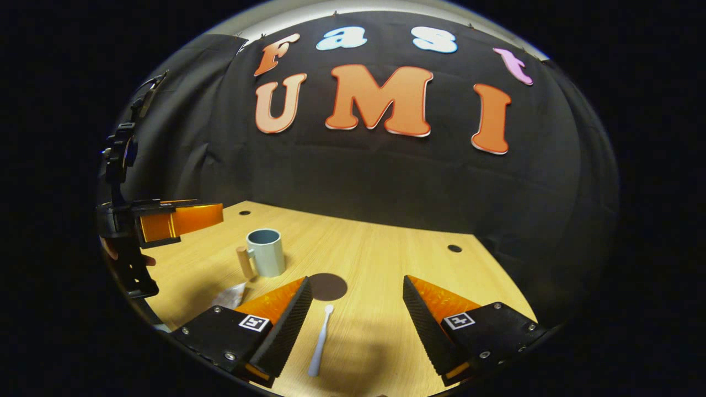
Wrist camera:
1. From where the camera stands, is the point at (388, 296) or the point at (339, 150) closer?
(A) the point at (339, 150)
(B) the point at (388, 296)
B
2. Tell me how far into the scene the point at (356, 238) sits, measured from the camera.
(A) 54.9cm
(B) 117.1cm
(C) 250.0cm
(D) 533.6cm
A
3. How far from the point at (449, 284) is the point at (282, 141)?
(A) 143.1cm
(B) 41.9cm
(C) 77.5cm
C
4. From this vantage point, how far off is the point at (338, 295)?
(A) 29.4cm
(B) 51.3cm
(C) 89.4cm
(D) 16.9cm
A
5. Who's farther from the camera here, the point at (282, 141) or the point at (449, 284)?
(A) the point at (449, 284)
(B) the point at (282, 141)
B
